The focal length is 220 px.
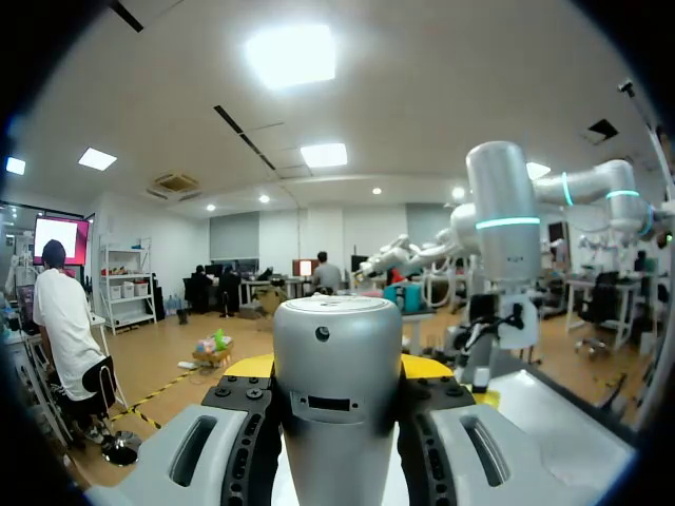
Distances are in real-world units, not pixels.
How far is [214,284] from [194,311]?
0.883 m

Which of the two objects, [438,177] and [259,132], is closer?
[259,132]

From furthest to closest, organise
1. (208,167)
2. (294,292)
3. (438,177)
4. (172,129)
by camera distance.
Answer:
(294,292)
(438,177)
(208,167)
(172,129)

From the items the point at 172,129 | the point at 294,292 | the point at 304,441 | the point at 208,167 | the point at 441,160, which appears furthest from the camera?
the point at 294,292

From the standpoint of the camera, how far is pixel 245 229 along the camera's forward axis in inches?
191.99

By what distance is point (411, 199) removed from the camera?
15.522ft

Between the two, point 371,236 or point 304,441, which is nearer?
point 304,441

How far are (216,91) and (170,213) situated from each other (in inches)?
151.28

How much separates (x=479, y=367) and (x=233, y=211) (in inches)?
213.16

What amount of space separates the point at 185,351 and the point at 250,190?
299.0cm

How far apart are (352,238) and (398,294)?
3.425 meters

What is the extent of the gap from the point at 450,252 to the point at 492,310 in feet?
3.821

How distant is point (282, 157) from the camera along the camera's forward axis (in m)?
2.893

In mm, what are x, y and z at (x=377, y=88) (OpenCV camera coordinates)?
(313, -1589, 1581)

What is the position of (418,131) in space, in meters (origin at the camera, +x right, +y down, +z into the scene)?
(0.928, -1.601, 2.308)

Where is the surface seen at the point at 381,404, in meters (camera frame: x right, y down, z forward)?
(0.014, 0.052, 0.068)

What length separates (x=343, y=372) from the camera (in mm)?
66

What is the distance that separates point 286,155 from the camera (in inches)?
112.47

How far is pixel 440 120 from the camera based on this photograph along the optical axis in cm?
201.7

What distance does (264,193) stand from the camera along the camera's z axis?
4.062m

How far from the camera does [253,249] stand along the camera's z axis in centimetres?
487.6

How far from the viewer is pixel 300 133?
7.646 ft

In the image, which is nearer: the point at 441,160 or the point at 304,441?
the point at 304,441
